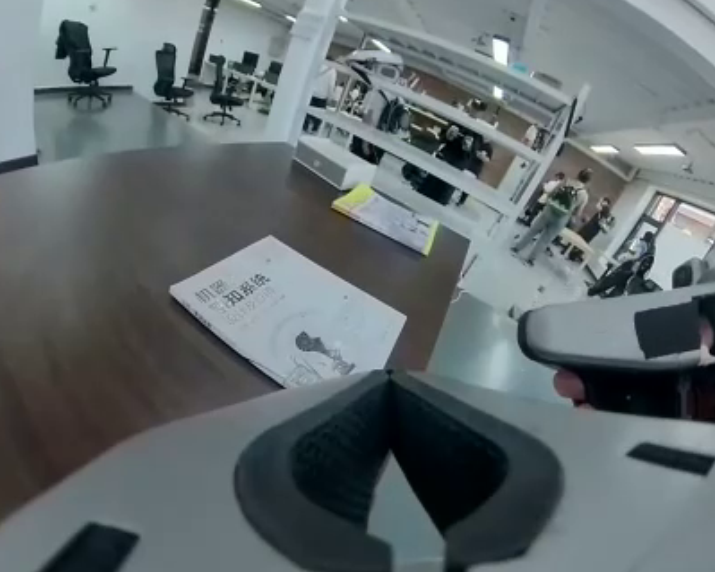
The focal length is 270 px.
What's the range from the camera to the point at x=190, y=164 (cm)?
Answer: 56.5 centimeters
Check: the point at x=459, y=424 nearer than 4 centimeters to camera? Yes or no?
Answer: no
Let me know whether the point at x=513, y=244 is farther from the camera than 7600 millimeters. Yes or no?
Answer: no
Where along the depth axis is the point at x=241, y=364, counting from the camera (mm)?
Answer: 283 millimeters
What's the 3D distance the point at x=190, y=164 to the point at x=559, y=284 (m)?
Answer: 4.945 meters
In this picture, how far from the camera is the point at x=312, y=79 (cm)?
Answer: 195.7 centimeters
